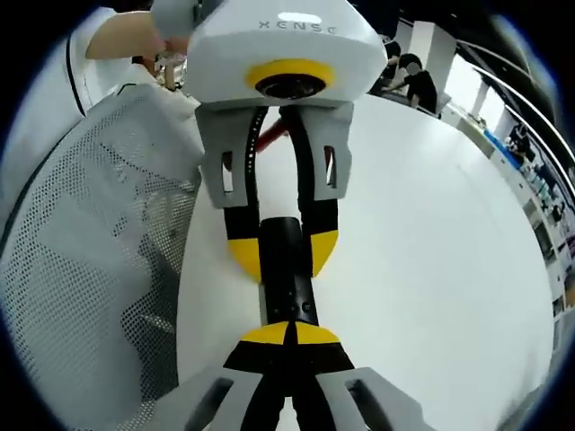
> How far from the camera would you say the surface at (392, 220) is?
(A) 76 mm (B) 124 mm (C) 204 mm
(C) 204 mm
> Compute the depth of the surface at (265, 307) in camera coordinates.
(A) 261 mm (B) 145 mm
(B) 145 mm
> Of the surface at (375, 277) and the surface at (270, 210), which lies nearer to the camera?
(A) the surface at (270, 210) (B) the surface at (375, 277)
(B) the surface at (375, 277)
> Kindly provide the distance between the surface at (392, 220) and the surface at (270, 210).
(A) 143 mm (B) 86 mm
(A) 143 mm
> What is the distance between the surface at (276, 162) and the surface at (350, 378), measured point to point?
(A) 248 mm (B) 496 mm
(A) 248 mm
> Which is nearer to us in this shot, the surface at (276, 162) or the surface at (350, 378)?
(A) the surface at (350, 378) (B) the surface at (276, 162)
(A) the surface at (350, 378)
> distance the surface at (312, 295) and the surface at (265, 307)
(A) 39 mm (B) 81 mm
(A) 39 mm
